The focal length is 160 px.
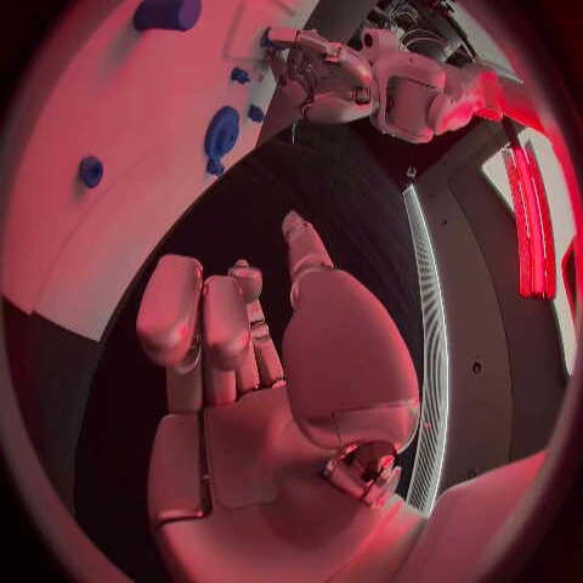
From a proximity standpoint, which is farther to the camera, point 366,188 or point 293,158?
point 366,188

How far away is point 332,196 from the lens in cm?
100.5

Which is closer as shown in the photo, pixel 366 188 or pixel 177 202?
pixel 177 202

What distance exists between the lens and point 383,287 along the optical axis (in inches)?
40.95

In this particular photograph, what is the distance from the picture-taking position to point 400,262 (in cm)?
127.9

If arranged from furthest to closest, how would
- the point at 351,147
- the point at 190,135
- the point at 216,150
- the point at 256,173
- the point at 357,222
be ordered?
1. the point at 351,147
2. the point at 357,222
3. the point at 256,173
4. the point at 216,150
5. the point at 190,135

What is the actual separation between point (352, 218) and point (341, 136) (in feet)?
3.56

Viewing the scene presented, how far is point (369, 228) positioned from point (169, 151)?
1313mm

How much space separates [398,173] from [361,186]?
1527 mm

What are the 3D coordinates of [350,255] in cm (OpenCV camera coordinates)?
(38.3, -17.2, 94.0)

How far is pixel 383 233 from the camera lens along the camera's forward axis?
1245mm

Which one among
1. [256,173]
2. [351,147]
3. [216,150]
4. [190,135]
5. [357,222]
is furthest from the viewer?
[351,147]

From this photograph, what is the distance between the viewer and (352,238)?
993mm

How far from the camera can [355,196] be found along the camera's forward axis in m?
1.17

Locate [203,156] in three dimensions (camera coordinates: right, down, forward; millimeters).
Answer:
(-109, -140, 167)

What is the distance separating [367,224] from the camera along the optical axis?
3.761 ft

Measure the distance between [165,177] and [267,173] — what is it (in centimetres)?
76.9

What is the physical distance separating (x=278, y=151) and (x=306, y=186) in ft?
0.85

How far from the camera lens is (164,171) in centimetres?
11.8

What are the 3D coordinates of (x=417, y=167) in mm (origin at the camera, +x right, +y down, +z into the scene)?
(2081, -1596, 1824)

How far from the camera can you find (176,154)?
0.397ft

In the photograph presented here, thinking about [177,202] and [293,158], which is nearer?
[177,202]

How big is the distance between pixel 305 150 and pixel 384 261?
2.964 ft
